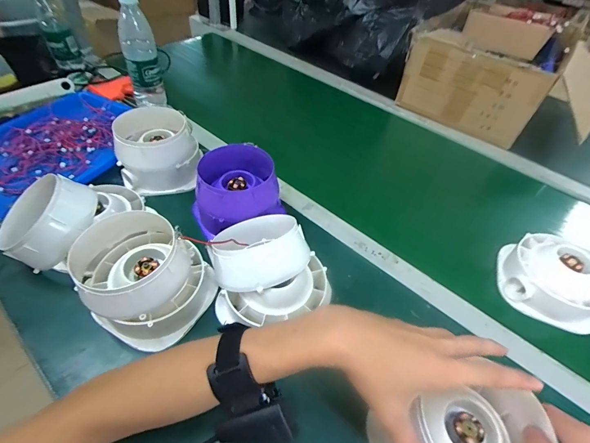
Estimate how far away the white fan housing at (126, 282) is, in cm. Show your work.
Edges: (88, 227), (190, 330)
Physical span ~ 18.1 cm
Span in pixels = sqrt((190 - 88)**2 + (330 - 227)**2) = 145 px
Focal length ~ 330 px
Depth = focal length * physical span / span in pixels = 330 * 18.1 / 145 = 41.2 cm
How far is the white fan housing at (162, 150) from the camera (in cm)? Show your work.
Edges: (114, 153), (202, 153)
Physical span ~ 16.0 cm
Span in pixels = 202 - 114 = 88 px
Depth = focal length * physical span / span in pixels = 330 * 16.0 / 88 = 60.0 cm
